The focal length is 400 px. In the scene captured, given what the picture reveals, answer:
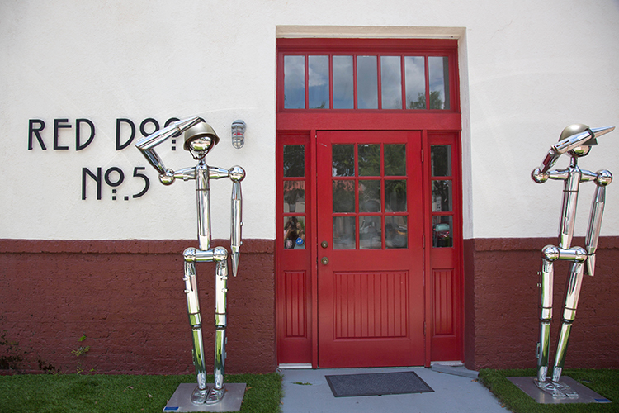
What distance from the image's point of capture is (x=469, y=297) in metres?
3.76

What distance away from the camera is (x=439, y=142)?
13.1 ft

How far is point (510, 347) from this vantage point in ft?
12.1

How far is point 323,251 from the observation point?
12.7 feet

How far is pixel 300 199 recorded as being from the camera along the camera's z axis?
13.0 ft

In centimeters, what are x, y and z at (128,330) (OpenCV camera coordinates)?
(-162, 111, 360)

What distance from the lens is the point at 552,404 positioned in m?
3.00

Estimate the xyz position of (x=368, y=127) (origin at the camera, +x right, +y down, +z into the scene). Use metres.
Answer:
(0.57, -0.76, 3.90)

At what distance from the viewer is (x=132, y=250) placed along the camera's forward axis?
11.8 ft

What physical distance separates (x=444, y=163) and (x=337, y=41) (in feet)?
5.25

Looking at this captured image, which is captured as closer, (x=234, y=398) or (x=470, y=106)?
(x=234, y=398)

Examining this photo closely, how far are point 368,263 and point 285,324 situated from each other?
100 cm

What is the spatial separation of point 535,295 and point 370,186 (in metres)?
1.81

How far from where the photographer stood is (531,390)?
10.5ft

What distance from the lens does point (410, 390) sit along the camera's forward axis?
3359 mm

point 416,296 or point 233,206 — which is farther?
point 416,296

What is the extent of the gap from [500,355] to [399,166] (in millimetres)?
1976

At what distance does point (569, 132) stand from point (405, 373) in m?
2.43

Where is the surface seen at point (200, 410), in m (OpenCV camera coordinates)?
(-0.79, 1.47, 2.91)

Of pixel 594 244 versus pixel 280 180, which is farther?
pixel 280 180

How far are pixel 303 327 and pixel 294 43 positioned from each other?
9.09ft
